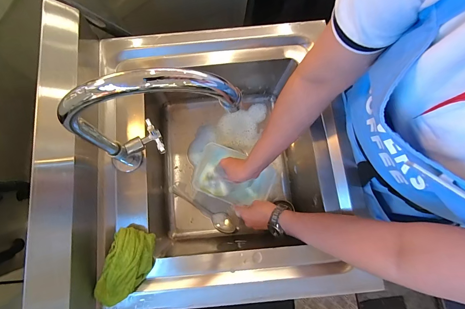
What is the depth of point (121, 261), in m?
0.37
